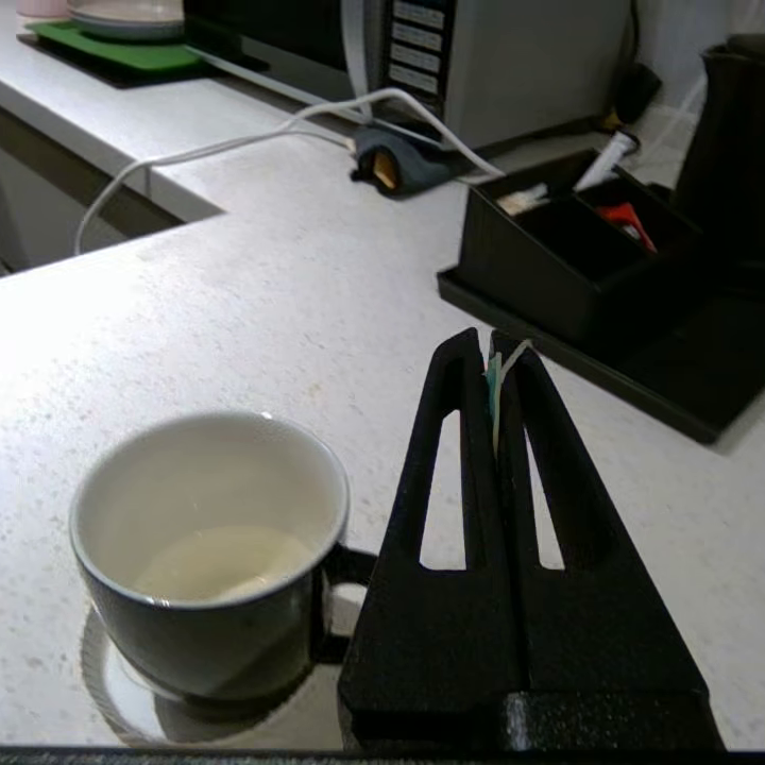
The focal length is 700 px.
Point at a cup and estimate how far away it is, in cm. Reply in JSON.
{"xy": [208, 511], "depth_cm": 26.4}
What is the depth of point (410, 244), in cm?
59.5
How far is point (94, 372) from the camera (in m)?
0.419
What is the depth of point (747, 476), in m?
0.410
